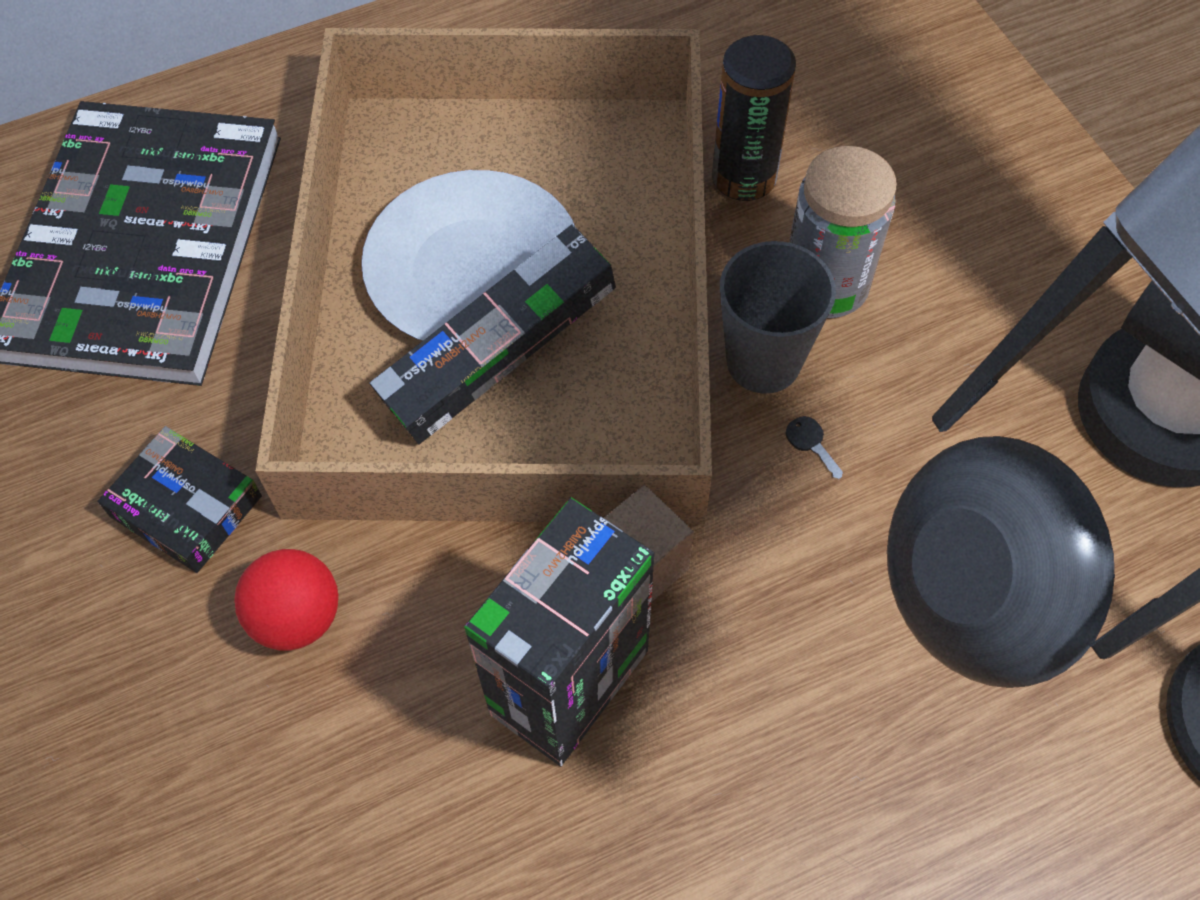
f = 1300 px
Prompt: Estimate how far from the lens the can at 752,116 is.
1: 50 cm
2: 96 cm
Response: 2

Prompt: I'd like to know the distance between the box at 180,499 and the point at 707,643.
1: 23 cm
2: 38 cm
Response: 2

Prompt: Camera-to-point at 534,455 range?
1: 38 cm
2: 60 cm
3: 148 cm
4: 94 cm
Response: 4

Prompt: Checking: how far is the point at 534,455 from the can at 752,116?
1: 30 cm
2: 50 cm
Response: 1

